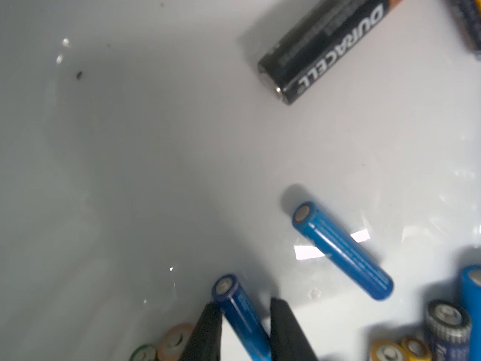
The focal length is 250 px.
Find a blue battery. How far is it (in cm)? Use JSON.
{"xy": [333, 241], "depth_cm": 8.3}
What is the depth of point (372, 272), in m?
0.087
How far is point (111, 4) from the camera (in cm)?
6.3
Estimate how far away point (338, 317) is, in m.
0.098
